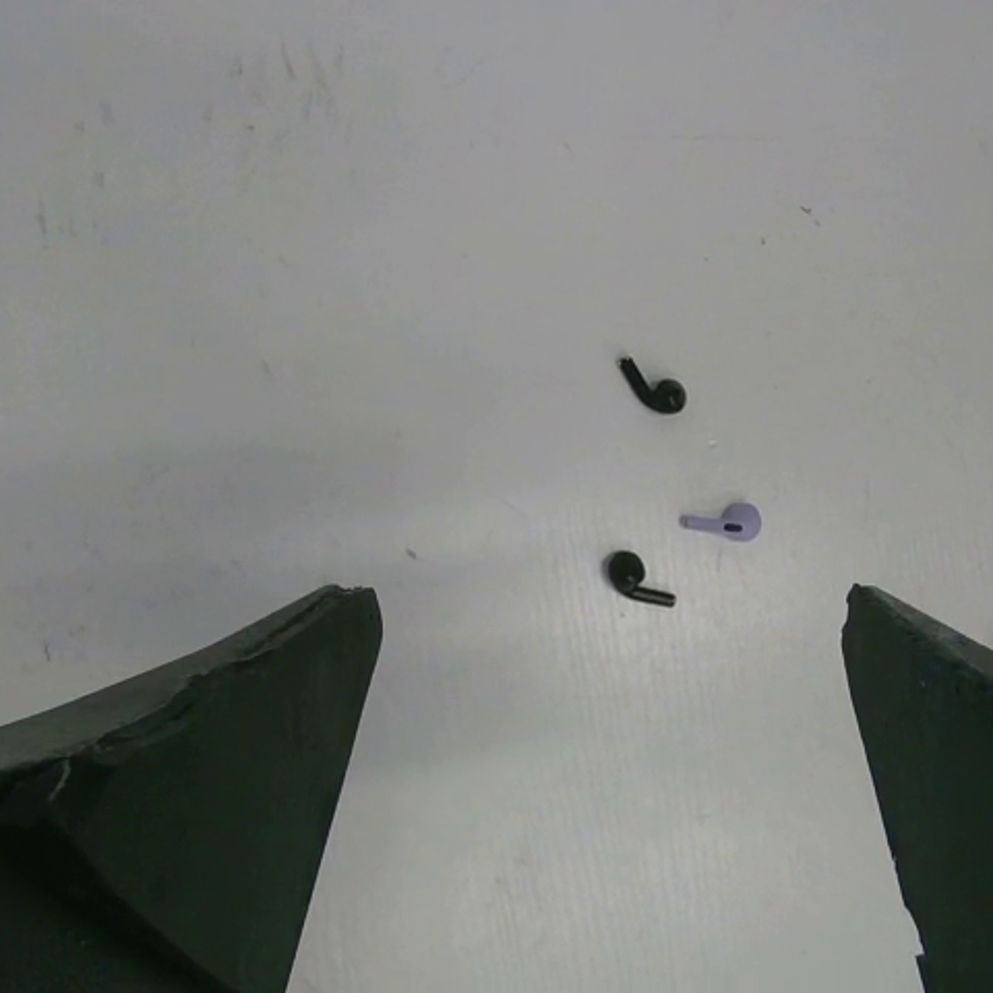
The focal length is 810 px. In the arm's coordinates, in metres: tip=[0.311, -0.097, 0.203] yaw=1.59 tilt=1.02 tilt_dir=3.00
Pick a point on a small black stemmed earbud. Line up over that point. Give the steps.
Small black stemmed earbud: pixel (665, 398)
Spot straight below the gripper: (494, 604)
Offset right in the image ≈ 0.068 m
Offset up in the image ≈ 0.087 m
Image right, in the arm's axes = (cos(yaw), sin(yaw)) = (cos(1.59), sin(1.59)) = (-0.019, 1.000)
Image up, in the arm's axes = (-sin(yaw), cos(yaw)) = (-1.000, -0.019)
Move = offset right · image right + offset up · image up = 0.068 · (-0.019, 1.000) + 0.087 · (-1.000, -0.019) = (-0.088, 0.066) m
Goal = tip + move = (0.311, -0.097) + (-0.088, 0.066) = (0.223, -0.031) m
Distance to move = √((-0.088)² + 0.066²) = 0.110 m
Lined up before the move (within 0.02 m)? 0.110 ≥ 0.02, so no
